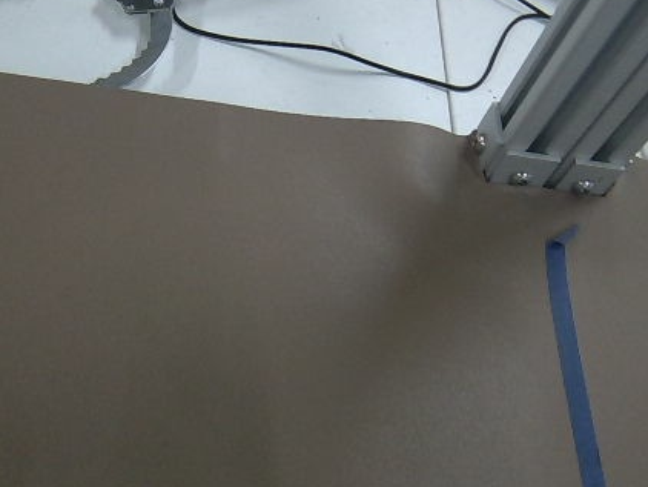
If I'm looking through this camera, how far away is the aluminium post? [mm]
The camera is 308 mm from the aluminium post.

